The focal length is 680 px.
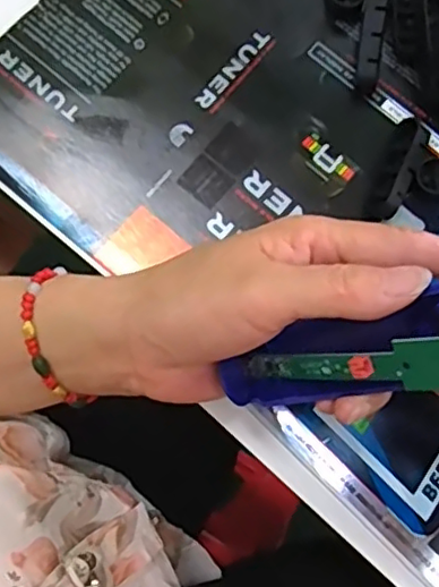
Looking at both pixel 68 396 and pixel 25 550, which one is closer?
pixel 25 550

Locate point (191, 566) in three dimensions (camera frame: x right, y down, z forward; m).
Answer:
(-0.016, 0.156, 0.384)

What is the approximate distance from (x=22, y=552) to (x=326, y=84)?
0.249 m

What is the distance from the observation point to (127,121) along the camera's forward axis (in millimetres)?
341

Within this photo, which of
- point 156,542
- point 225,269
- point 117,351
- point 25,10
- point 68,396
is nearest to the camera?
point 225,269

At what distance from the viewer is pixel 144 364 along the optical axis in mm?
258

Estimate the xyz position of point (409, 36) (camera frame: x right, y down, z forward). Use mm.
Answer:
(93, -125, 334)

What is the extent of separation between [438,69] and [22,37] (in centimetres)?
20.4

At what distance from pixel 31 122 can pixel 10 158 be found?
0.78 inches

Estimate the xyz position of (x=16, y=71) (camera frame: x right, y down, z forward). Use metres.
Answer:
(-0.098, -0.107, 0.346)

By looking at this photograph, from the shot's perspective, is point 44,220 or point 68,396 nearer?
point 68,396

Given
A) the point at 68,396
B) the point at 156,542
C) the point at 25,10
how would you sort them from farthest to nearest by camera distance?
the point at 25,10 > the point at 156,542 > the point at 68,396

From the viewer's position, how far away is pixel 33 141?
0.341 meters

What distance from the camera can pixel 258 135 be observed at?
13.20 inches

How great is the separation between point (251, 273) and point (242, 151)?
0.397ft

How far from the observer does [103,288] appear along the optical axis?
264mm

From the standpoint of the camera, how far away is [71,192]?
334mm

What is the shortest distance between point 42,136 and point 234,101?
95mm

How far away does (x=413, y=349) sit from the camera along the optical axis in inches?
8.71

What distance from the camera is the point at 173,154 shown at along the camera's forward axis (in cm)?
33.6

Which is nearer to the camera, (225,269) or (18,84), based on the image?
(225,269)

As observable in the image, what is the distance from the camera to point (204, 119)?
0.339 meters

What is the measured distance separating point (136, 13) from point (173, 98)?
49 millimetres
